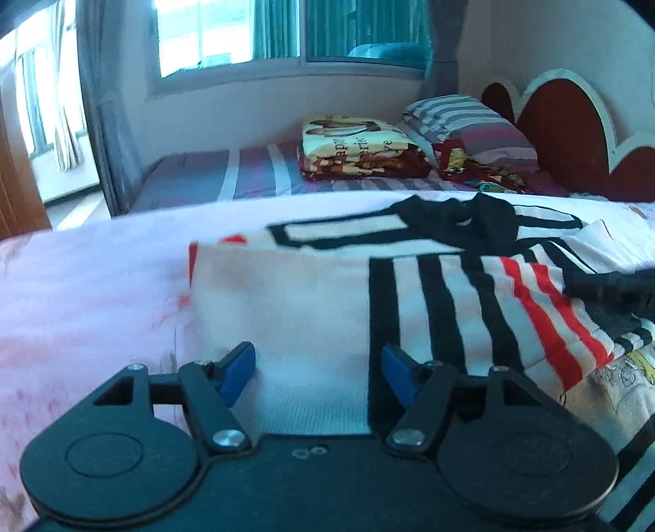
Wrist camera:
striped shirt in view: YES.
